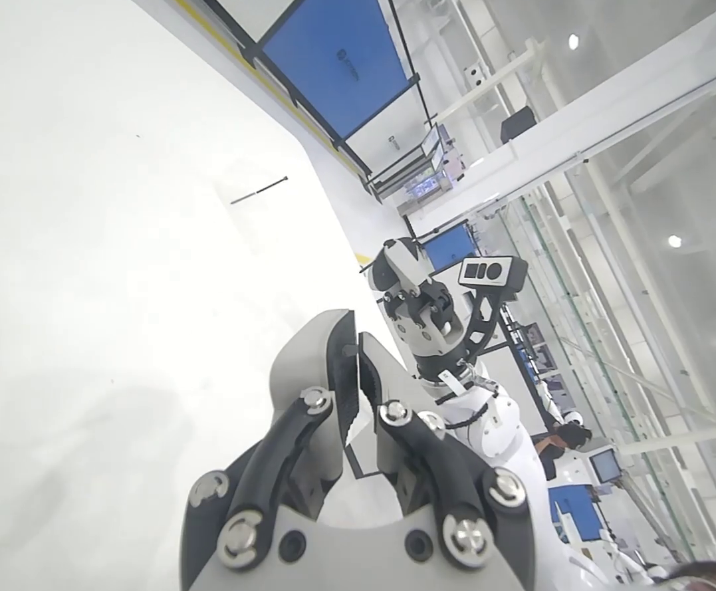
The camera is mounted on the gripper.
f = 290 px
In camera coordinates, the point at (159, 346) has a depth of 8 in.
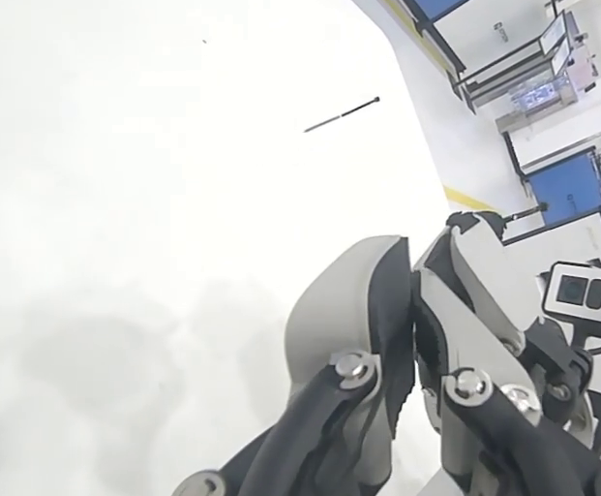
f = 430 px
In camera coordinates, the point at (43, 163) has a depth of 8 in.
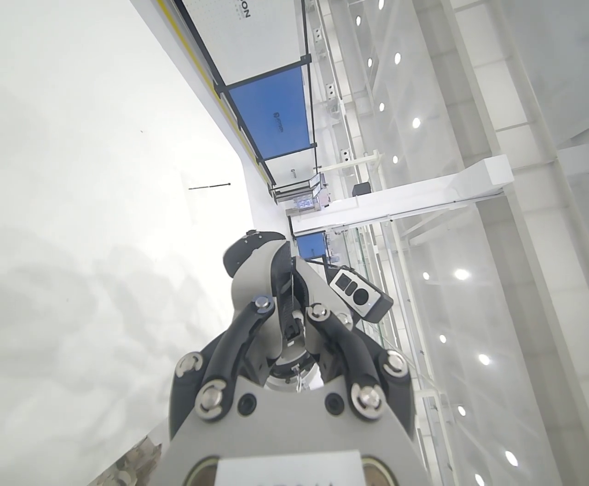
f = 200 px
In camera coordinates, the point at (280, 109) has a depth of 80 in.
